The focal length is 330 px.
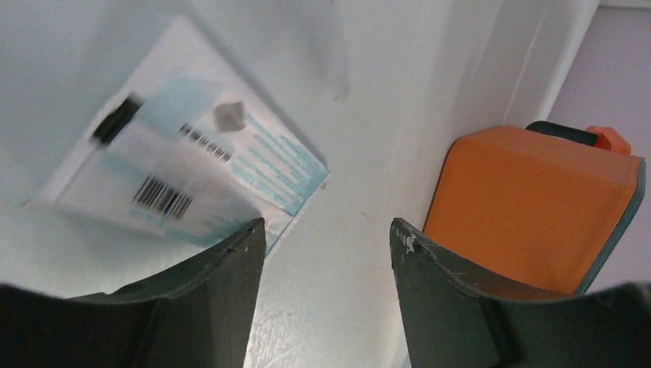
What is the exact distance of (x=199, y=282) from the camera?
3.08 inches

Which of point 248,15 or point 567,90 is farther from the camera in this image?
point 567,90

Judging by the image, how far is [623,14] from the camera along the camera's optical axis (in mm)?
533

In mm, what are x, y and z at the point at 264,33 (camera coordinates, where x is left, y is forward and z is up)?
(22, 113, 52)

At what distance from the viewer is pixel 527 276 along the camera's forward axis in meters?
0.257

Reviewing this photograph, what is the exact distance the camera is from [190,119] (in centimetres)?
10.6

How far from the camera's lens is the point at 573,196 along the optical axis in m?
0.230

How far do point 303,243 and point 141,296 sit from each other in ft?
0.383

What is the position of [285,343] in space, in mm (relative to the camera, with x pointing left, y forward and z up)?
(27, 209, -101)

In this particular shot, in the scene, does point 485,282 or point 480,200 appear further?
point 480,200

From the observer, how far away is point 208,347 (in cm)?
8.0

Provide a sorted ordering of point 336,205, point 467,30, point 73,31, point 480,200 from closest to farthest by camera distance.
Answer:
point 73,31 → point 336,205 → point 467,30 → point 480,200

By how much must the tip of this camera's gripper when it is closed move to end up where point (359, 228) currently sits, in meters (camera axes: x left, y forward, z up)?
(-0.023, 0.071, -0.010)

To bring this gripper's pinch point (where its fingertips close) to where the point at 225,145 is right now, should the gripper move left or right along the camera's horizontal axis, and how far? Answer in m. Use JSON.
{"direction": "left", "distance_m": 0.035}

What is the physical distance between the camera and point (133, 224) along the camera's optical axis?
10.6 centimetres

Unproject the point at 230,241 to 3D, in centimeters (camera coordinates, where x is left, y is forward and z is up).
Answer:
(3.3, 11.2, -1.9)

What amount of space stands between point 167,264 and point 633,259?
750mm

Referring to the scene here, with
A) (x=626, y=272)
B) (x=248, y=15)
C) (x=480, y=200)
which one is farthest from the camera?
(x=626, y=272)

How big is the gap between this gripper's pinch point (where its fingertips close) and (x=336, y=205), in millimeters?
41

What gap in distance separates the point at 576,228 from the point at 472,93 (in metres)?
0.126

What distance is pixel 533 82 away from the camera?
0.401 meters

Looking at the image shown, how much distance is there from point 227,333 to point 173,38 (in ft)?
0.280

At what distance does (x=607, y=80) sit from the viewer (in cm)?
55.8

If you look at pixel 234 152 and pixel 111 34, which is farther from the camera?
pixel 234 152

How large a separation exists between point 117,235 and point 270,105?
0.224ft

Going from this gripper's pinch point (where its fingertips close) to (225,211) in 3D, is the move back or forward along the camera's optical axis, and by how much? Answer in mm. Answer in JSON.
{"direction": "back", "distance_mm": 18}

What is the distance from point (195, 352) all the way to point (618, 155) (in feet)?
1.203
